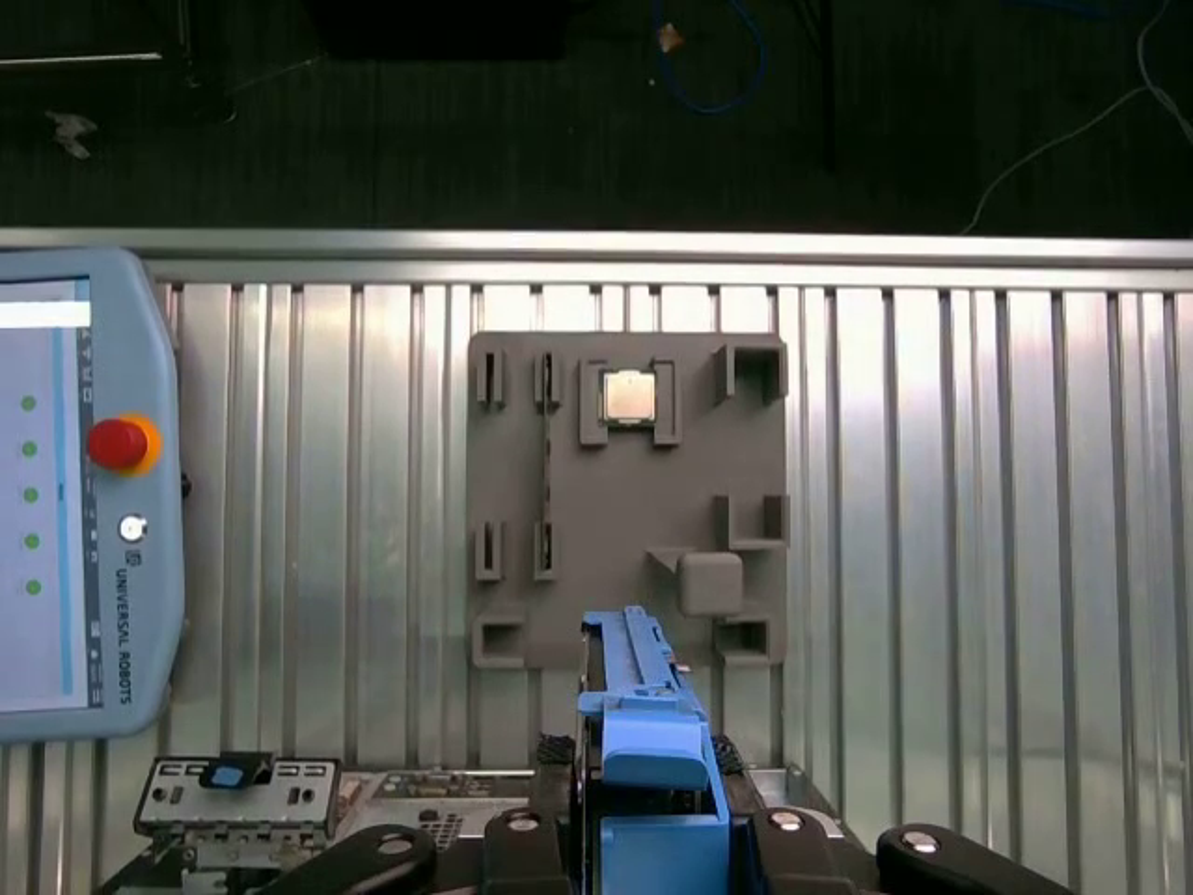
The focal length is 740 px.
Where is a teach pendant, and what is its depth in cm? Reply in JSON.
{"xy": [75, 506], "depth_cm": 43.8}
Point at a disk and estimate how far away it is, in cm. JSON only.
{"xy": [644, 737], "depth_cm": 12.0}
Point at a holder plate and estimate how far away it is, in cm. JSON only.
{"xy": [625, 506], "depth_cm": 47.7}
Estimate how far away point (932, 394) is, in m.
0.498
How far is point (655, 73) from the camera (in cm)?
135.4
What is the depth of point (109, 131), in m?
1.319
